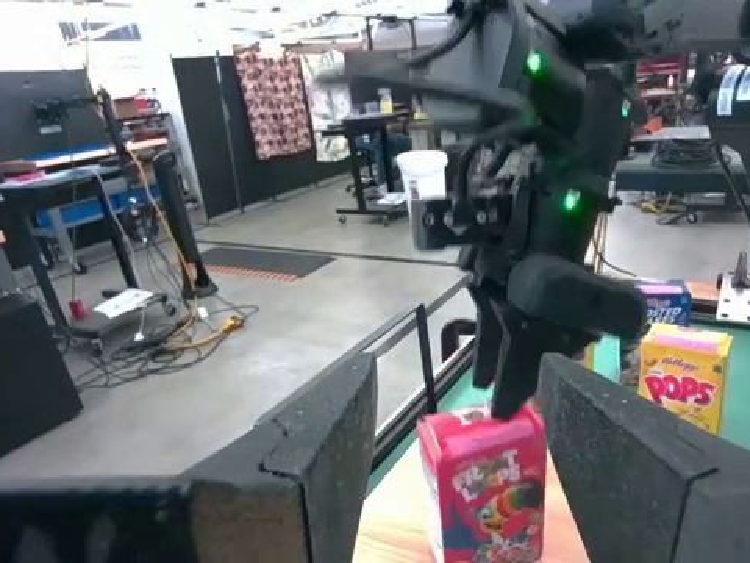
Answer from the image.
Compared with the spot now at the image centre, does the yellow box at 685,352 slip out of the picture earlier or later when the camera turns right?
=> later
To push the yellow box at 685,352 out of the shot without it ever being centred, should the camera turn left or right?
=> left
